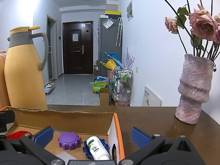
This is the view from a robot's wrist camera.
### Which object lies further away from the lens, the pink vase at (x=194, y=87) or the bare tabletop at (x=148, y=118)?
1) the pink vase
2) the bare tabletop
2

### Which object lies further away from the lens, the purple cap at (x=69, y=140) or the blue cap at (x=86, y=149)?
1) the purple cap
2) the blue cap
1

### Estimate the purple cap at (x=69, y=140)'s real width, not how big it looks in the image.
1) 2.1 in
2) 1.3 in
1

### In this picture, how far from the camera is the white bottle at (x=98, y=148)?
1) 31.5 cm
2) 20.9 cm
2

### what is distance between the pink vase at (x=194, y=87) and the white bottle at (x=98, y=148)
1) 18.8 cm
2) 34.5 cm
2

